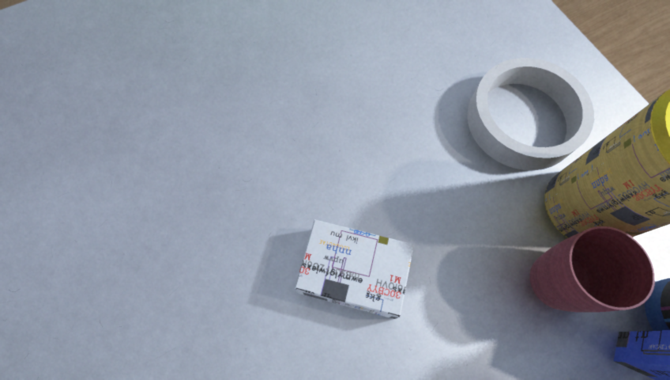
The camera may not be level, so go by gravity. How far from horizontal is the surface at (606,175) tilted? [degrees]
Roughly 90°.
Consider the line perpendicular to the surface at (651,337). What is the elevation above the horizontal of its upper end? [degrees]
Roughly 0°.
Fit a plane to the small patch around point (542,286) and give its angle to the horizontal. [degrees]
Roughly 84°.
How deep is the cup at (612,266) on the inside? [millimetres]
Roughly 57 mm.
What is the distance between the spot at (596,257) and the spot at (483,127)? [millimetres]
Roughly 123 mm.
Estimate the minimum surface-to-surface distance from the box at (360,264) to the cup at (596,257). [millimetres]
Roughly 88 mm.
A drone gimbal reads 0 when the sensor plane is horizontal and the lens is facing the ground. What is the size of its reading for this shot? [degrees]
Roughly 21°.
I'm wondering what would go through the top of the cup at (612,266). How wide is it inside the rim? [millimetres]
Roughly 47 mm.
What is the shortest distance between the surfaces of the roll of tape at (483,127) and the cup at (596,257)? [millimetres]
Roughly 66 mm.
